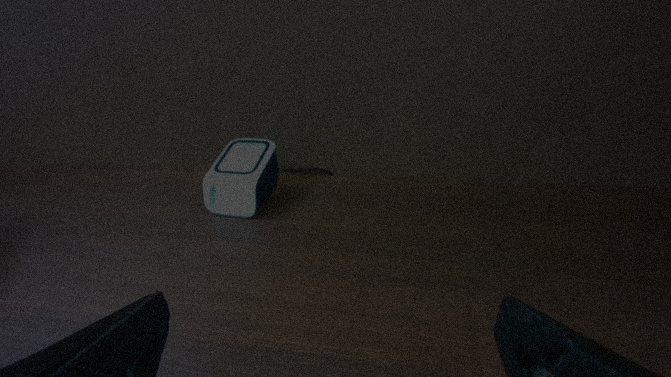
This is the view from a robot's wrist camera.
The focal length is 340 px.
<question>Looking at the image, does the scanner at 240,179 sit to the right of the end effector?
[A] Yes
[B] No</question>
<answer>B</answer>
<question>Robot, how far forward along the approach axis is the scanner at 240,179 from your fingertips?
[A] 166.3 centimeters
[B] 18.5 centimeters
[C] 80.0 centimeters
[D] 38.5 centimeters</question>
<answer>D</answer>
